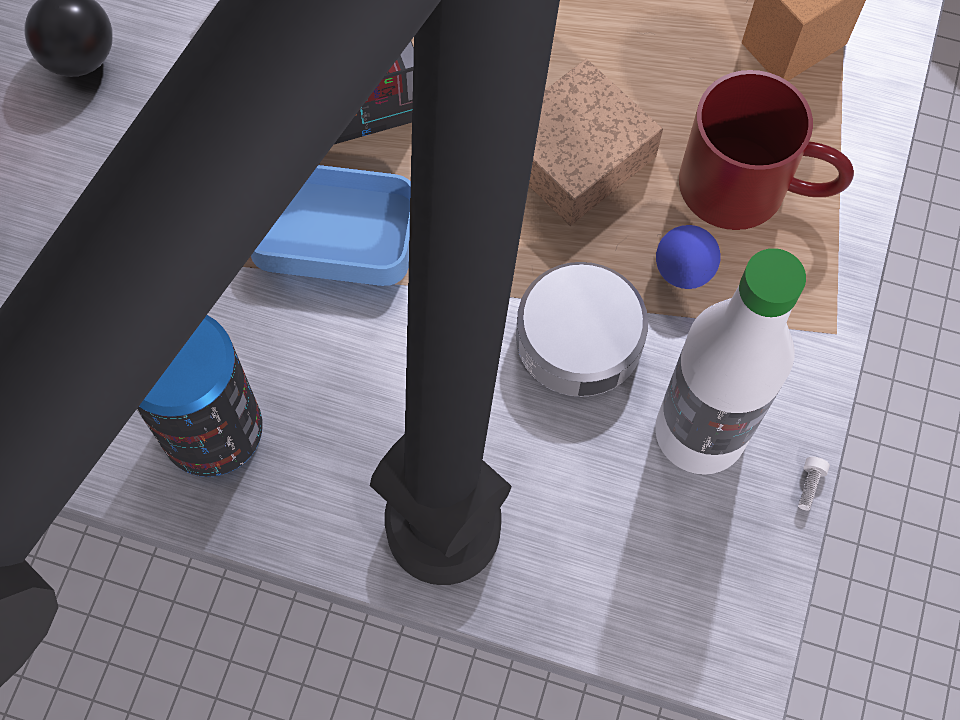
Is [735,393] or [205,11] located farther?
[205,11]

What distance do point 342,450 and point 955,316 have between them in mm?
1085

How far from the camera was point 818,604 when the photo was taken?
5.122 ft

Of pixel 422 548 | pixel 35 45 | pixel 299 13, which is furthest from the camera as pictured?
pixel 35 45

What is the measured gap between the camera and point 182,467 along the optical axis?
853 mm

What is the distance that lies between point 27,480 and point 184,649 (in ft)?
4.14

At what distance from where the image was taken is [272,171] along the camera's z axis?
12.58 inches

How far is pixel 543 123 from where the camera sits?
92.0 cm

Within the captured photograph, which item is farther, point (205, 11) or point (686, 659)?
point (205, 11)

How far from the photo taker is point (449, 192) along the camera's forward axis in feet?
1.48

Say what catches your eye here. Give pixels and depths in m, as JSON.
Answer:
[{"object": "bolt", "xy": [812, 480], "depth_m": 0.854}, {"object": "can", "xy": [204, 406], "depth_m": 0.756}]

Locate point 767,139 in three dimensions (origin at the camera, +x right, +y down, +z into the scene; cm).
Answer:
(20.1, -15.4, 94.2)

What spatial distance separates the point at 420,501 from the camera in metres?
0.73

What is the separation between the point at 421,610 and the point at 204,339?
216mm

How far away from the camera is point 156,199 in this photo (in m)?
0.32

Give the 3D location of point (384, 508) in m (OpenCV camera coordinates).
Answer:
(-0.061, 0.094, 0.857)

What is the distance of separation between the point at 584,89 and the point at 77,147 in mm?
360

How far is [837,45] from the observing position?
3.221ft
